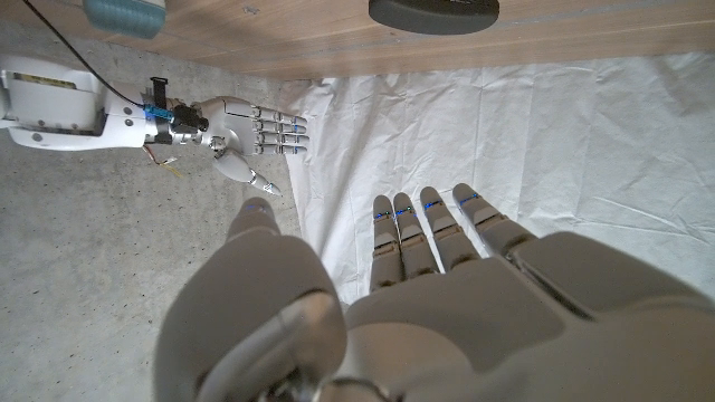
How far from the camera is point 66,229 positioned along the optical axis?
0.59 meters

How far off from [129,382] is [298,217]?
2.373 ft

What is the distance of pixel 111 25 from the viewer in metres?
0.30

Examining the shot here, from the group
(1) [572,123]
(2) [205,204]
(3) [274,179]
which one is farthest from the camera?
(3) [274,179]

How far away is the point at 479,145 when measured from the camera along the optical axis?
66.3 cm

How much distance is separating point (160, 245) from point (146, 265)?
63mm

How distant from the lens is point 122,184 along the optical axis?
26.16 inches

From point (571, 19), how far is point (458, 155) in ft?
1.19

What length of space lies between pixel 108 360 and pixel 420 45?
111.9 cm

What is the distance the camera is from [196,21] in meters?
0.43

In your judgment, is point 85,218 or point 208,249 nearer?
point 85,218

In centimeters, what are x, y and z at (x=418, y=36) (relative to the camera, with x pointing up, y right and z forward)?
(29.1, 10.6, 44.2)

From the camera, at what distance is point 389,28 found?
415mm

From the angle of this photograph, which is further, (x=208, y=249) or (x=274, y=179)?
(x=274, y=179)

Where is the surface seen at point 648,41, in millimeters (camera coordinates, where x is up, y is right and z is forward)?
(264, 484, 414)

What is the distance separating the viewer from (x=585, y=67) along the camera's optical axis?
0.53 m

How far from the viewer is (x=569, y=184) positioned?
1.864ft

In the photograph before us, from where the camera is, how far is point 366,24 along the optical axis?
0.40 m

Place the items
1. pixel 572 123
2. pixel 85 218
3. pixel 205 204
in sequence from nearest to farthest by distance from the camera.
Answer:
pixel 572 123, pixel 85 218, pixel 205 204

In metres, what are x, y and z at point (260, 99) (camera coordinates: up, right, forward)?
(0.410, -0.384, 0.973)

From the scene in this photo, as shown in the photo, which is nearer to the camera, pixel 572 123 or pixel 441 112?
pixel 572 123

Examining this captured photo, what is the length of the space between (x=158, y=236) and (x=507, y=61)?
41.09 inches

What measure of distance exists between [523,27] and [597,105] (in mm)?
294
